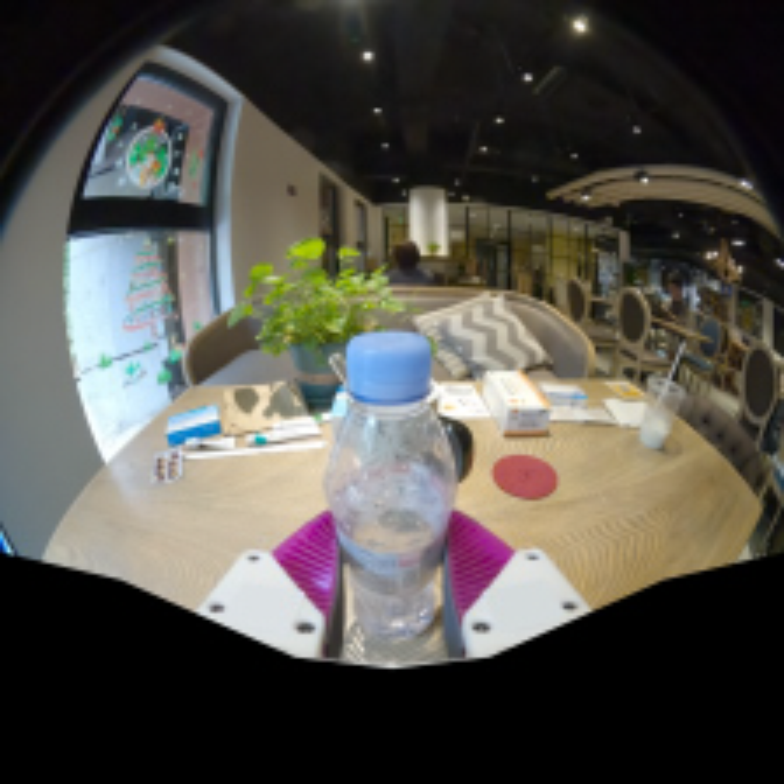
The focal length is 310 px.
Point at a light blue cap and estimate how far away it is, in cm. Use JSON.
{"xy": [390, 365], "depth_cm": 8.7}
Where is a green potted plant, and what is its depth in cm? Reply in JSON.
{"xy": [323, 309], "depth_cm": 47.6}
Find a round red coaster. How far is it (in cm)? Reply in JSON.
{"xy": [523, 474], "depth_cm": 35.9}
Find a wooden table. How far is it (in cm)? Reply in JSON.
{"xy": [211, 509], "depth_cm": 29.3}
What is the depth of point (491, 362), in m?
1.23
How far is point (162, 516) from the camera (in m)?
0.26
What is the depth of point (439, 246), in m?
4.71
